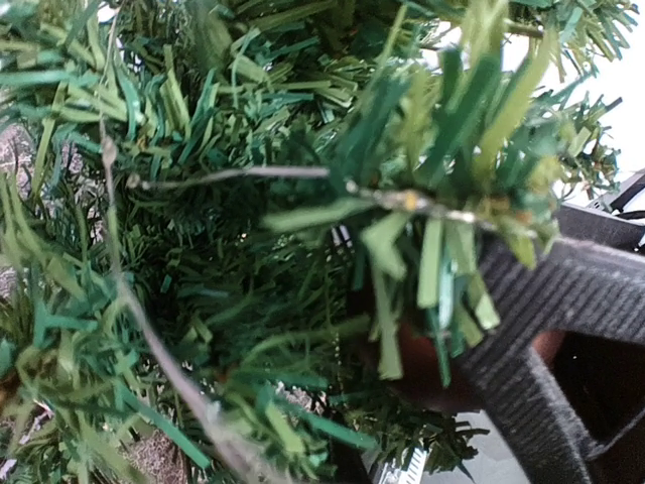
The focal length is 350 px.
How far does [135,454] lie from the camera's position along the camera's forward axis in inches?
8.16
